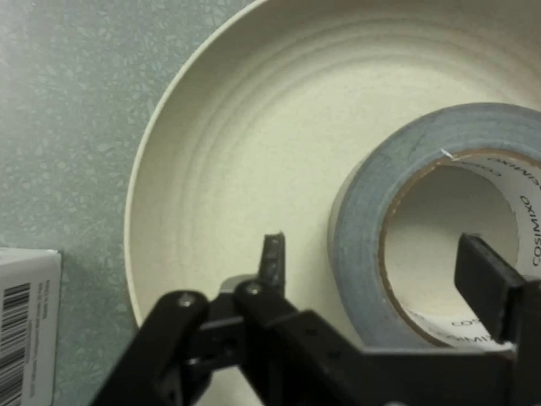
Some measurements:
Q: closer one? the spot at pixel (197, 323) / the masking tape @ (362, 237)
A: spot at pixel (197, 323)
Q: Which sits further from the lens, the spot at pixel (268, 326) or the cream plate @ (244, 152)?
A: cream plate @ (244, 152)
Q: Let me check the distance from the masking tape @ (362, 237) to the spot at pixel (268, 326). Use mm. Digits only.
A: 69
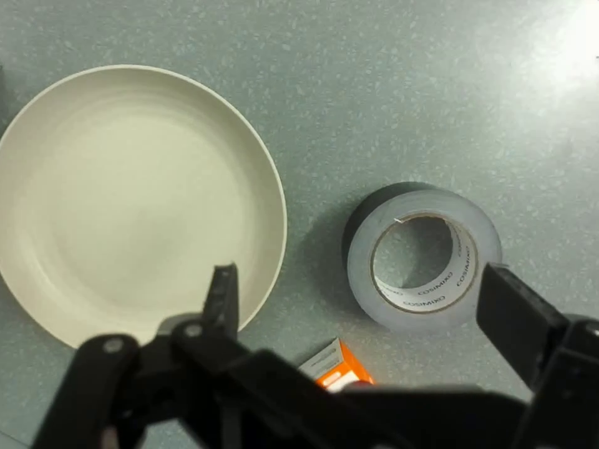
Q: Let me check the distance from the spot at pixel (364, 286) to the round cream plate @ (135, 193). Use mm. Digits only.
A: 212
